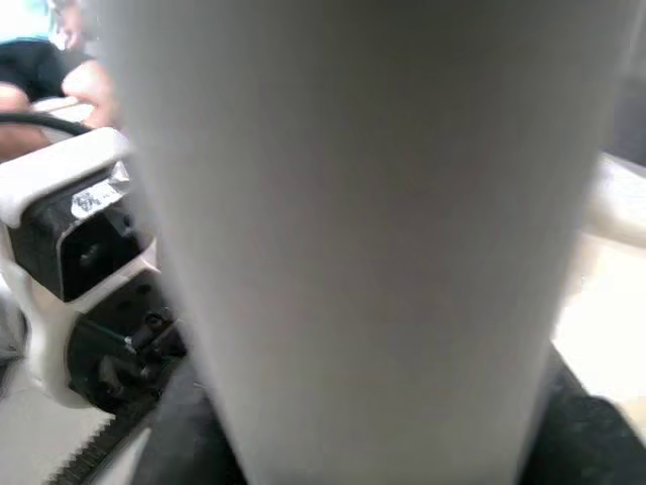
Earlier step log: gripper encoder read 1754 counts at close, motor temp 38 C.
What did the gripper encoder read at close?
The gripper encoder read 1754 counts at close.
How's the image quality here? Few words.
Blurry, with blown-out highlights at right
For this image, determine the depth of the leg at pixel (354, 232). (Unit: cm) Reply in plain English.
Looks like 4.3 centimeters.
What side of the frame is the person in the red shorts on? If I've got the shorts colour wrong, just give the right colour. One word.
Black
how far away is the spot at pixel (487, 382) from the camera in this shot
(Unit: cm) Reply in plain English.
Roughly 5.5 centimeters.
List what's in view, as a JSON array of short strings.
["large pale grey tapered object", "white and black mechanical part", "black cable", "seated person in dark shorts", "black gripper parts"]
